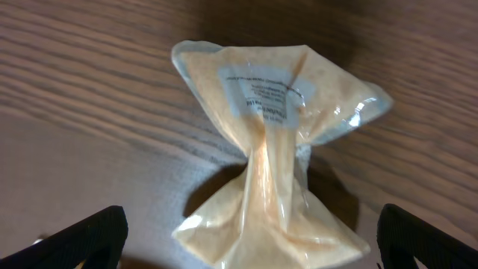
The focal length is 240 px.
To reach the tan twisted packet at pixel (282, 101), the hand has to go right.
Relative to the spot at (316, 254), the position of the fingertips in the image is higher.
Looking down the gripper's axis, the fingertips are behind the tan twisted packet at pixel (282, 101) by 6.4 cm.
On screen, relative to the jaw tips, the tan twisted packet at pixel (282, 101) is higher.
